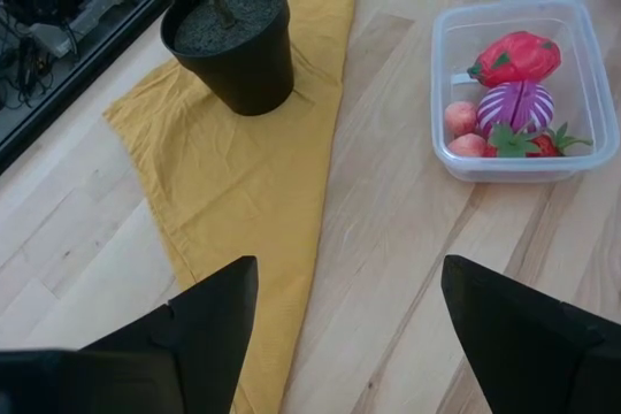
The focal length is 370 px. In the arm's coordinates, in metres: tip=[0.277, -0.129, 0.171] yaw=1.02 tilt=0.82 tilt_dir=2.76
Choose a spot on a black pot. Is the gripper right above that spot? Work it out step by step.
Black pot: pixel (245, 73)
Where the gripper would land: (378, 345)
Gap right in the image ≈ -0.100 m
Gap up in the image ≈ 0.225 m
Image right, in the arm's axes = (cos(yaw), sin(yaw)) = (cos(1.02), sin(1.02)) = (0.523, 0.852)
Image up, in the arm's axes = (-sin(yaw), cos(yaw)) = (-0.852, 0.523)
Move = gap right × image right + gap up × image up = -0.100 × (0.523, 0.852) + 0.225 × (-0.852, 0.523) = (-0.244, 0.032) m
Target = tip + move = (0.277, -0.129) + (-0.244, 0.032) = (0.033, -0.097) m
Distance to move = √((-0.244)² + 0.032²) = 0.246 m
Lined up (within 0.02 m)? 0.246 ≥ 0.02, so no
